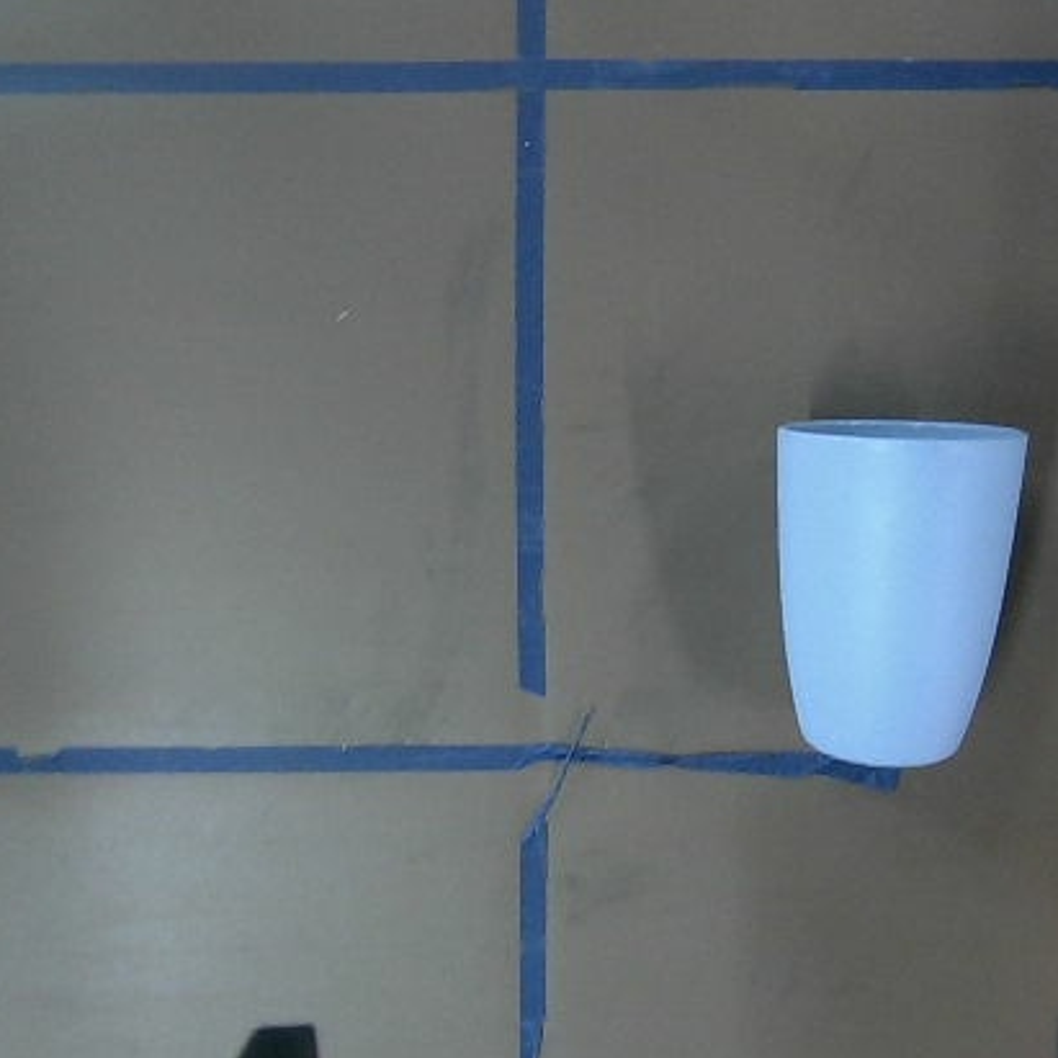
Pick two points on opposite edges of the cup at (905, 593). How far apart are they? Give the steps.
Physical size ≈ 6.9 cm
Edge pixels: (781, 593), (1002, 593)
Size in pixels = 1002 - 781 = 221 px
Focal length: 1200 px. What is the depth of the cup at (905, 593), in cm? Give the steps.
Distance from the camera = focal length · physical size / size in pixels = 1200 · 6.9 / 221 = 37.5 cm
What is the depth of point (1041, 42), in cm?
40.9
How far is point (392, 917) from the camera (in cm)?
44.9
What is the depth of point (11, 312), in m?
0.419
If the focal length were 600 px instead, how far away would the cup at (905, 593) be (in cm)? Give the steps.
Distance from the camera = focal length · physical size / size in pixels = 600 · 6.9 / 221 = 18.7 cm
